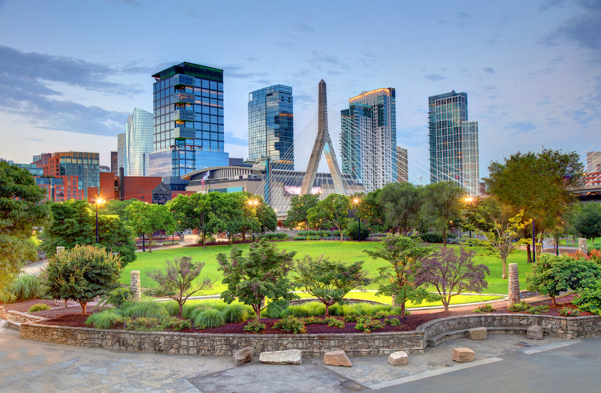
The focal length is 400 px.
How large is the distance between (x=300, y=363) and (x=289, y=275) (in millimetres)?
17757

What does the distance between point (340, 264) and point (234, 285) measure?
4944mm

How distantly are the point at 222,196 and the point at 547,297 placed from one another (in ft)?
153

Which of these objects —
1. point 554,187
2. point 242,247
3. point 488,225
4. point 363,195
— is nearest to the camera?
point 554,187

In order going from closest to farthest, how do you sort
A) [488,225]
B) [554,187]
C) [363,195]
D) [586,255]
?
1. [586,255]
2. [554,187]
3. [488,225]
4. [363,195]

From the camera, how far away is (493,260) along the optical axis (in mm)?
40031

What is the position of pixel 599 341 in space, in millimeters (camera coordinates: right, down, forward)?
(11687, 5658, 15562)

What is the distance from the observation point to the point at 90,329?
15.4 meters

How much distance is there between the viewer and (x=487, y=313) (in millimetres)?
17391

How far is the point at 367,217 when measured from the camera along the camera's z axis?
66.9m

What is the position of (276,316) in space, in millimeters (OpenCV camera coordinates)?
(-1023, 5084, 16797)

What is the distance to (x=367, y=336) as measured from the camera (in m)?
14.2

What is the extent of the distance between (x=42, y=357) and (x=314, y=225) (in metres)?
64.5

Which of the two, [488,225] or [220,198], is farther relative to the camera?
[220,198]

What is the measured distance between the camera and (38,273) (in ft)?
96.8

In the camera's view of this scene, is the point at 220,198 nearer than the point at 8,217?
No

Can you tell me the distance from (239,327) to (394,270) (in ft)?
25.5

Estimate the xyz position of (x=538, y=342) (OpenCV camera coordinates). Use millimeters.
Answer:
(9286, 5718, 15523)

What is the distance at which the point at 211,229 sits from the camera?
190ft

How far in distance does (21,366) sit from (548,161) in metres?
35.2

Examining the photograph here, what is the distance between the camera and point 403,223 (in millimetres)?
59562

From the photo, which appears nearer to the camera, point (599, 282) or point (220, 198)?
point (599, 282)

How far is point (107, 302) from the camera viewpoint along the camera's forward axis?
17.8 metres
